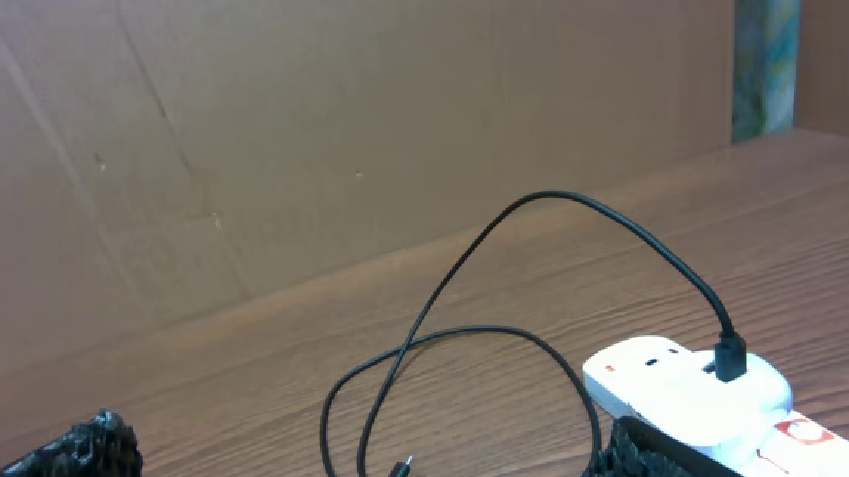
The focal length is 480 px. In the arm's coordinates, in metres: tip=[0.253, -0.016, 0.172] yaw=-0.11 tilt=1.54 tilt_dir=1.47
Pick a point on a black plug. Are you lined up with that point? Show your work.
Black plug: pixel (730, 347)
Going straight down, the gripper lands: below the picture
Offset right in the picture ≈ 0.145 m
Offset up in the picture ≈ 0.122 m
Picture right, in the arm's axes = (cos(yaw), sin(yaw)) = (cos(-0.11), sin(-0.11)) = (0.994, -0.110)
Picture up, in the arm's axes = (-sin(yaw), cos(yaw)) = (0.110, 0.994)
Move = offset right × picture right + offset up × picture up = 0.145 × (0.994, -0.110) + 0.122 × (0.110, 0.994) = (0.158, 0.105) m
Target = tip + move = (0.253, -0.016) + (0.158, 0.105) = (0.411, 0.089) m
Distance to move = √(0.158² + 0.105²) = 0.190 m
Lined up (within 0.02 m)? 0.190 ≥ 0.02, so no
